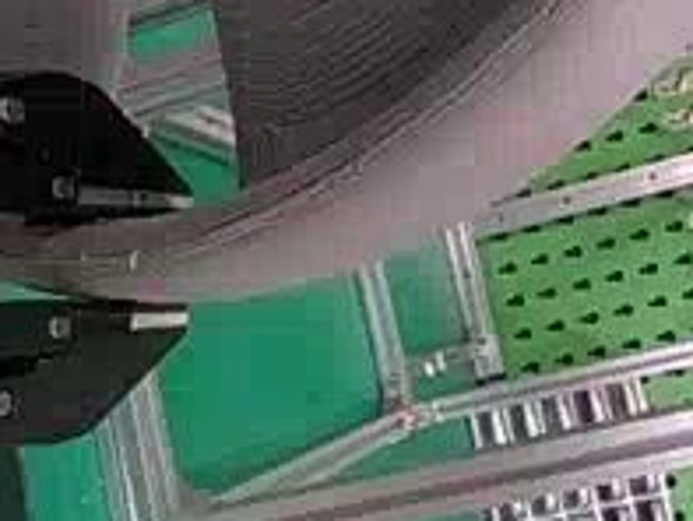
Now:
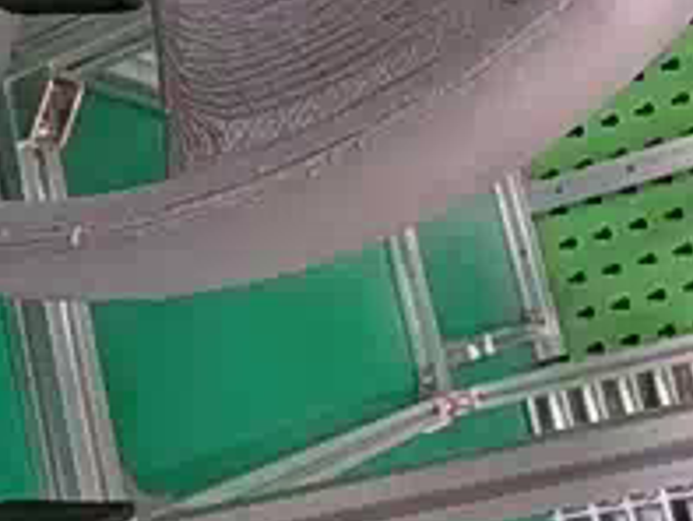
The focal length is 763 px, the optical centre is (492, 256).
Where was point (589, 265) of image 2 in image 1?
[526, 289]
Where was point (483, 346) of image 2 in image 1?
[436, 364]
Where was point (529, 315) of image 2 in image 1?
[470, 335]
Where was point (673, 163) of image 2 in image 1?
[607, 196]
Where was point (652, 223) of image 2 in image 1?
[586, 251]
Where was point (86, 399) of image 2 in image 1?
[147, 404]
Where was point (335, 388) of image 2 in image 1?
[319, 400]
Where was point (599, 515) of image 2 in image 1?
out of view
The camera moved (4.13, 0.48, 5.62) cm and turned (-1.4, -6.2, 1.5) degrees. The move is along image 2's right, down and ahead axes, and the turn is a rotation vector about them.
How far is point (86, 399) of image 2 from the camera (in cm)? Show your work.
Match in image 1: (147, 404)
Lens distortion: small
With the camera's turn undone = (147, 404) rotated by (1.4, 6.2, -1.5) degrees = (247, 387)
Disparity in x = 247 - 86 = 161 px
Pixels from centre = 247 - 492 = -245 px
Depth = (focal length × move right - pixels from centre × move ahead) / disparity = (763 × 4.13 - (-245) × 5.62) / 161 = (3151.19 - (-1376.9)) / 161 = 4528.09 / 161 = 28.1 cm
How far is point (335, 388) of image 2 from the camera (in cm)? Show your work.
Match in image 1: (319, 400)
Lens distortion: small
With the camera's turn undone = (319, 400) rotated by (1.4, 6.2, -1.5) degrees = (408, 382)
Disparity in x = 408 - 335 = 73 px
Pixels from centre = 408 - 492 = -84 px
Depth = (focal length × move right - pixels from centre × move ahead) / disparity = (763 × 4.13 - (-84) × 5.62) / 73 = (3151.19 - (-472.08)) / 73 = 3623.27 / 73 = 49.6 cm
